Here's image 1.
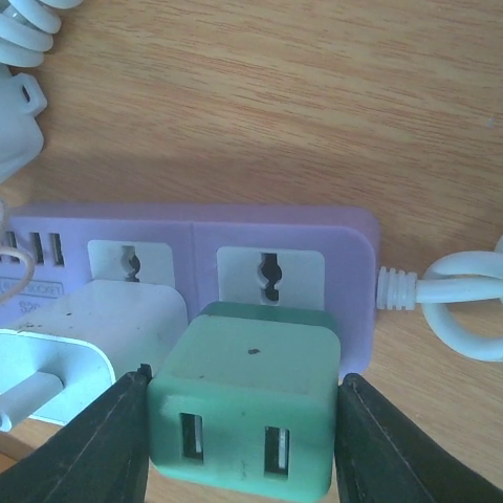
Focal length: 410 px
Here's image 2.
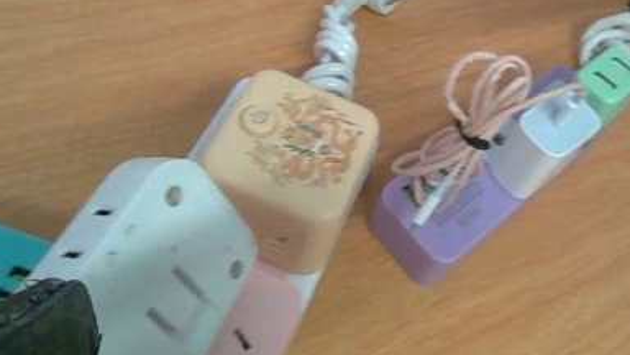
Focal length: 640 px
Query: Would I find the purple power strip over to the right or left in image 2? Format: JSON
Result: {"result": "right"}
